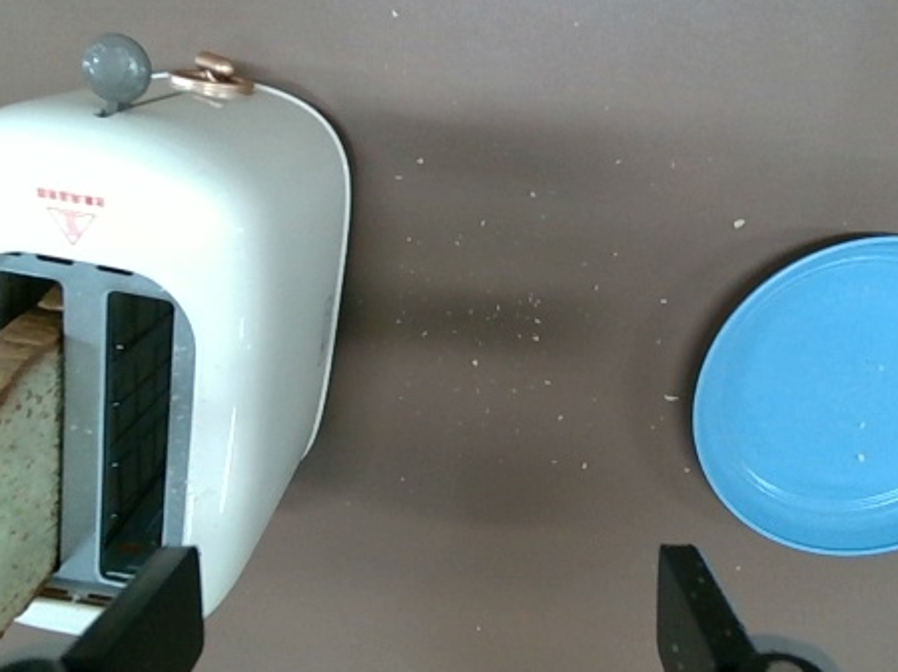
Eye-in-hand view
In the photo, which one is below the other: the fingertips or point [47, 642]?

In the photo, point [47, 642] is below the fingertips.

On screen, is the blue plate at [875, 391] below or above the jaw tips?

The blue plate at [875, 391] appears above the jaw tips in the picture.

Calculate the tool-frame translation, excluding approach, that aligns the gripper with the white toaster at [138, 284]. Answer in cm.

To line the gripper up with the white toaster at [138, 284] in its own frame, it should move 11.3 cm to the left and 4.7 cm up.

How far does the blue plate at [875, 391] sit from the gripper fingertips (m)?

Close to 0.372 m.

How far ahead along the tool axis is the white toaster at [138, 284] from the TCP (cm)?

11.8 cm in the pointing direction.

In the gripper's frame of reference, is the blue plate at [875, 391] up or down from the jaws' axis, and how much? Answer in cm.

The up/down move of the end effector in its own frame that lines it up with the blue plate at [875, 391] is 3.4 cm down.

